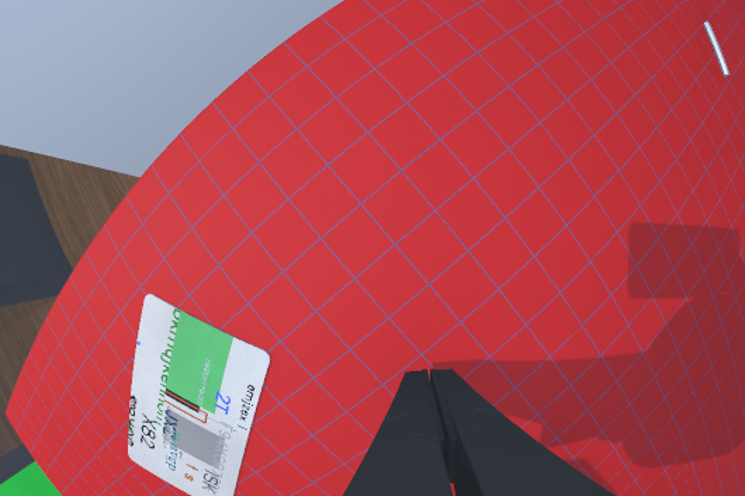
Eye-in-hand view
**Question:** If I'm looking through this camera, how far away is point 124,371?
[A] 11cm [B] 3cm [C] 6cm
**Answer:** [A]

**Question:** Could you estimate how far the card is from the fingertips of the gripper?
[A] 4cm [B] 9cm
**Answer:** [B]

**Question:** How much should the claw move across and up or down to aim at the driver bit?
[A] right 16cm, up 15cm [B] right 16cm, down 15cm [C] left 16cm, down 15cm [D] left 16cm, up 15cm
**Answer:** [A]

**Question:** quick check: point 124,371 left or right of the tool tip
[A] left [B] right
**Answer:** [A]

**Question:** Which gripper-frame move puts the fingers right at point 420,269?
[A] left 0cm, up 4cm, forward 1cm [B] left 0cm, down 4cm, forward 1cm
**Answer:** [A]

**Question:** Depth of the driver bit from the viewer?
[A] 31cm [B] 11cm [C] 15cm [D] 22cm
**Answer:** [B]

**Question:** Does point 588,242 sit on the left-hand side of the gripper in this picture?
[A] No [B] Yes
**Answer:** [A]

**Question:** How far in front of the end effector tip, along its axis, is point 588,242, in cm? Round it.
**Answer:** 1cm

